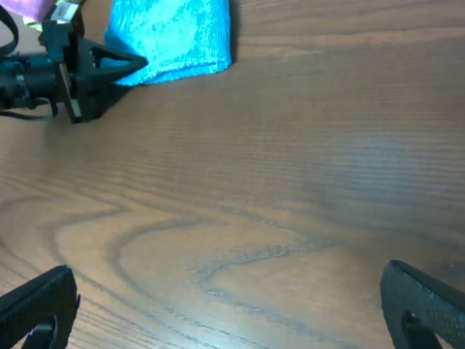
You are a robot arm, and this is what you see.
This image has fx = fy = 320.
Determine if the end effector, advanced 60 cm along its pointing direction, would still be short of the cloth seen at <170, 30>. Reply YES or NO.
NO
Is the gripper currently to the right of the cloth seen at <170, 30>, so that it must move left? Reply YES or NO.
YES
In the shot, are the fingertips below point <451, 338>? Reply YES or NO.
NO
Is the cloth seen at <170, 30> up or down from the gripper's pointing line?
up
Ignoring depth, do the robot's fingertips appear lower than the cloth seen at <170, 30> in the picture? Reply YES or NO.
YES
